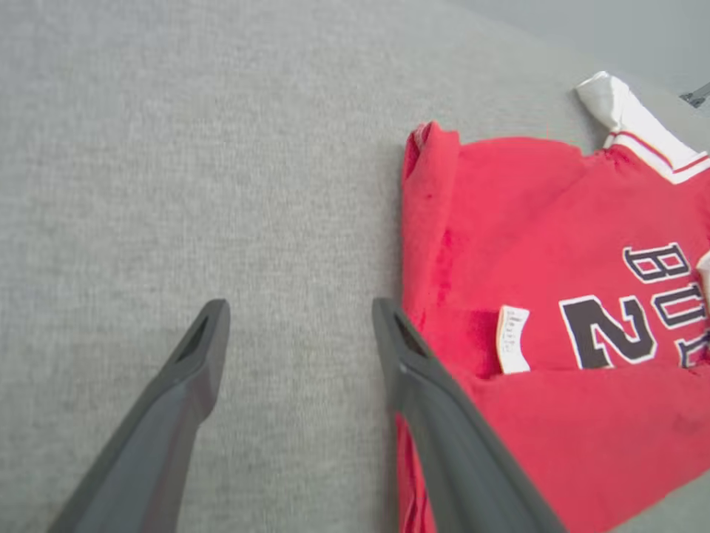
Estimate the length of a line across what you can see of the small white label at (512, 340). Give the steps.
Real size ≈ 3.2 cm
Endpoints: (512, 307), (513, 372)
Size in pixels = √((513 − 512)² + (372 − 307)²) = 65 px
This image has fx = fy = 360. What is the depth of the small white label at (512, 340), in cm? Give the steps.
Depth = focal length × real size ÷ size in pixels = 360 × 3.2 ÷ 65 = 17.7 cm
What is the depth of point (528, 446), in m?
0.165
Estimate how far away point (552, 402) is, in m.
0.173
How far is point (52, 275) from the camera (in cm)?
13.0
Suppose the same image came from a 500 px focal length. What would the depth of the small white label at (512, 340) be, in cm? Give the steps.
Depth = focal length × real size ÷ size in pixels = 500 × 3.2 ÷ 65 = 24.6 cm
